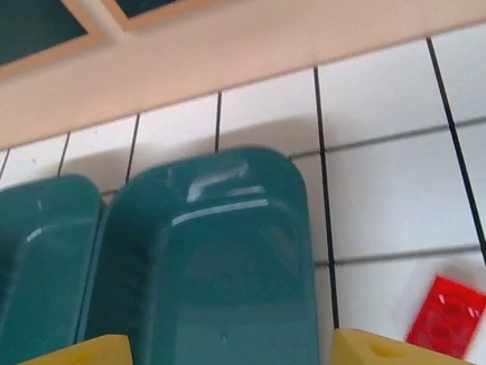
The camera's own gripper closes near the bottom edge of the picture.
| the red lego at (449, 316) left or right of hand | right |
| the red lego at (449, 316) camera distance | 25.6 cm |
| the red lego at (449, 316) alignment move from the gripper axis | right by 13.2 cm, then down by 10.7 cm |
